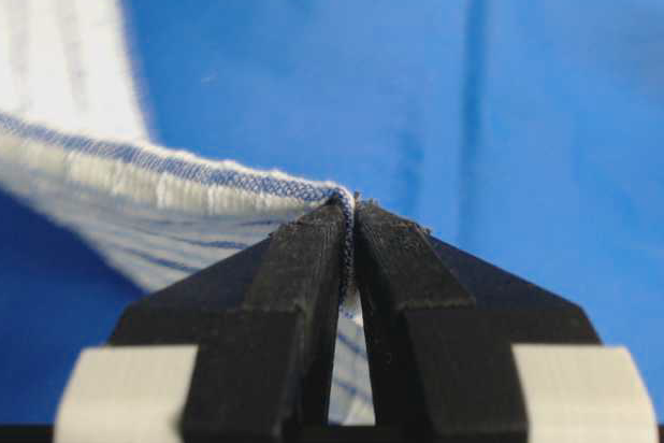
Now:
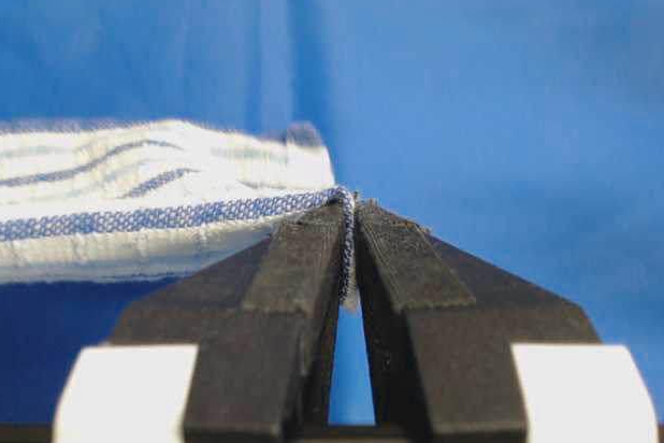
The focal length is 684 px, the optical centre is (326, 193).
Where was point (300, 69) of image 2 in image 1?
out of view
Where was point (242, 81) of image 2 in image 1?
out of view
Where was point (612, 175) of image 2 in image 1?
out of view
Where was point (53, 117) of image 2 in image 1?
out of view
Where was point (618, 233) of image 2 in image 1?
out of view
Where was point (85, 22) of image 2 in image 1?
out of view
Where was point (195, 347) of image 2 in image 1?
on the gripper
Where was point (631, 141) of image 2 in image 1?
out of view
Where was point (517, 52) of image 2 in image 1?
out of view
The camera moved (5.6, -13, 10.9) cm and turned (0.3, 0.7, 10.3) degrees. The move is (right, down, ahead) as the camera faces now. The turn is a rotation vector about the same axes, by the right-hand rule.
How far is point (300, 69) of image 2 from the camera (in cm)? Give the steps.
In image 1: out of view, so can't triangulate
Depth ~ 27.8 cm
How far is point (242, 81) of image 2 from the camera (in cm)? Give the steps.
In image 1: out of view, so can't triangulate
Depth ~ 27.3 cm
